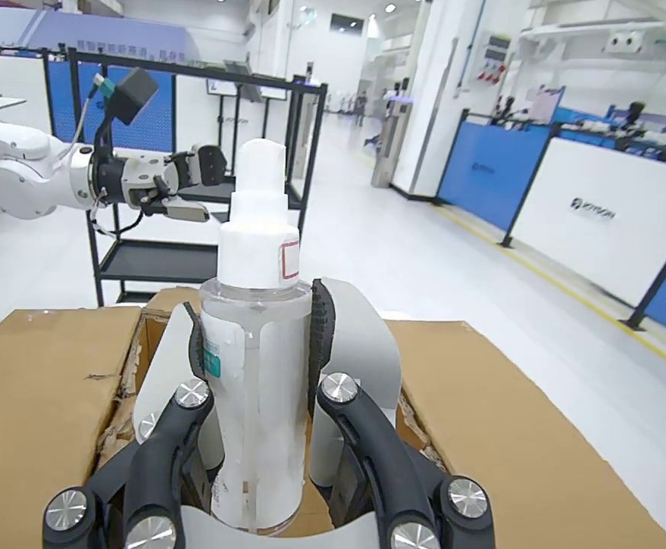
From the lens, point (387, 242) is about 3.0 metres away.
From where the picture was taken, point (517, 160) is about 3.6 metres away.
The camera's distance to point (364, 130) is greater than its distance to point (494, 376) by 5.1 metres.
In the depth comparison of point (422, 95) and point (601, 166), the closer one is point (601, 166).
Point (494, 126) has a depth from the camera of 3.8 metres.
